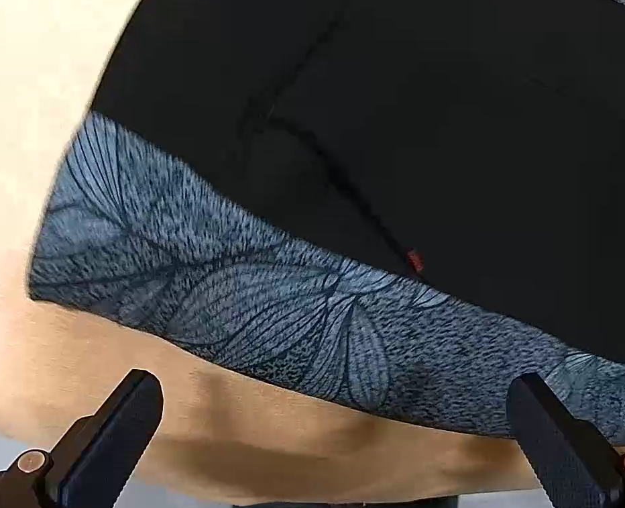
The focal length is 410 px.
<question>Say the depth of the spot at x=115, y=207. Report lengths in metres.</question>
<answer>0.147</answer>
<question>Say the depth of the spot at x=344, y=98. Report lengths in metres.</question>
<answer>0.166</answer>
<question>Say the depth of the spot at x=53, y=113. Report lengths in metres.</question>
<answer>0.156</answer>
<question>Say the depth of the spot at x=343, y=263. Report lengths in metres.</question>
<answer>0.162</answer>
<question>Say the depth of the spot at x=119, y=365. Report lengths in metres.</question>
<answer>0.162</answer>
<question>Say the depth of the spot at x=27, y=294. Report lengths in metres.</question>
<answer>0.152</answer>
